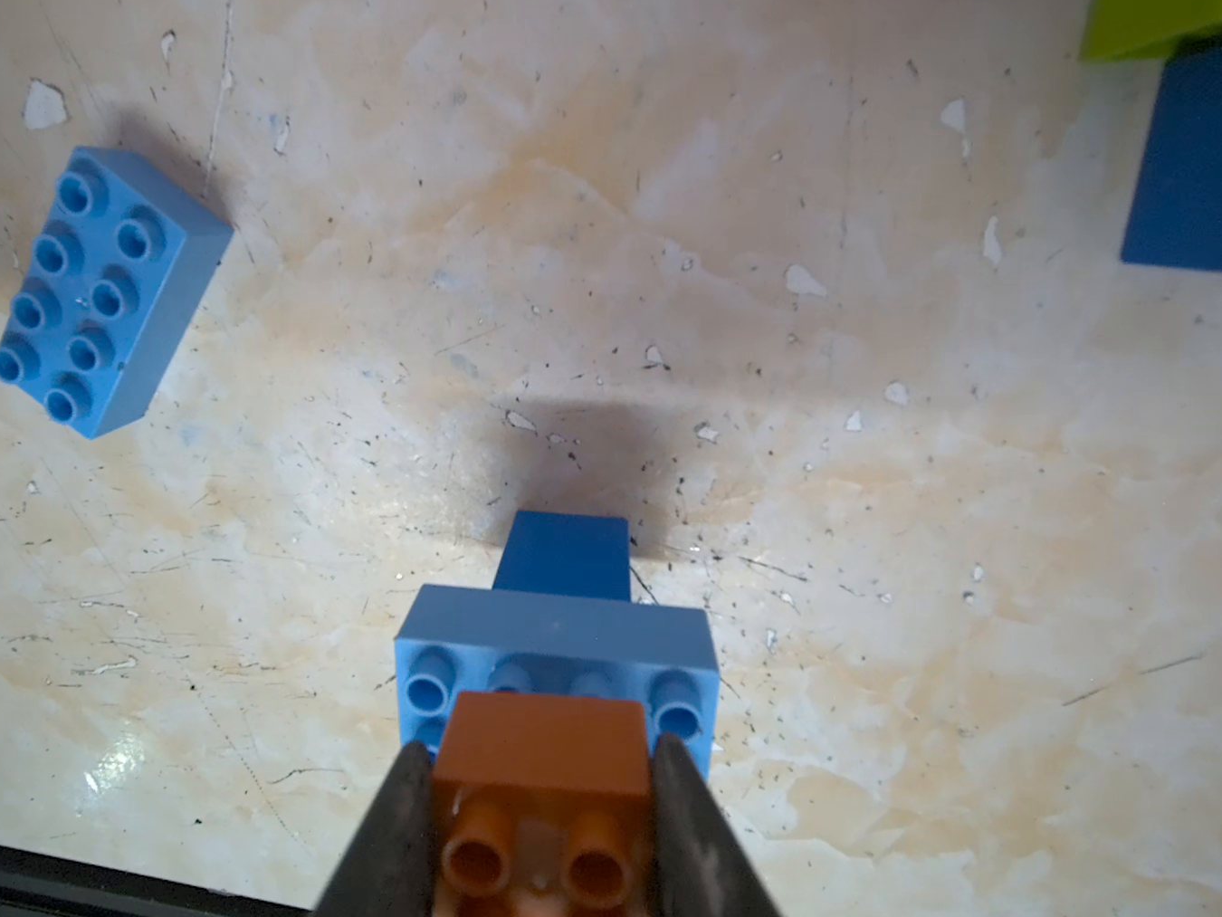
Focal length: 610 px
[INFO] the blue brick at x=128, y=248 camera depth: 144 mm
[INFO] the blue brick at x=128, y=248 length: 64 mm
